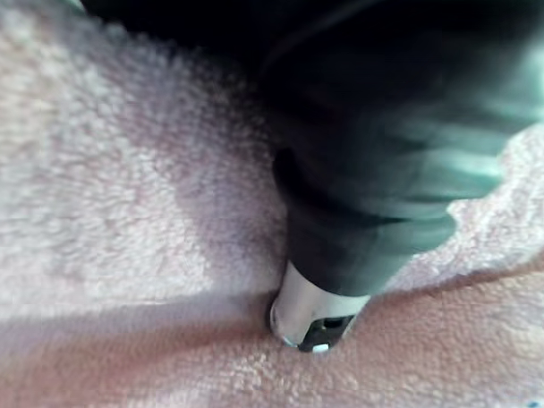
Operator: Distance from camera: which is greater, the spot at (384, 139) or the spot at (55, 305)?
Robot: the spot at (55, 305)
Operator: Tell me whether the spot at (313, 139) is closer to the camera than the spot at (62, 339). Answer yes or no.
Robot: yes
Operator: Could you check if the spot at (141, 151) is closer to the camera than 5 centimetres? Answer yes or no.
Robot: no
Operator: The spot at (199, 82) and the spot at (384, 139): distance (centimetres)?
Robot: approximately 6 centimetres
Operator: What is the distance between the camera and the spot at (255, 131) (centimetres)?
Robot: approximately 9 centimetres
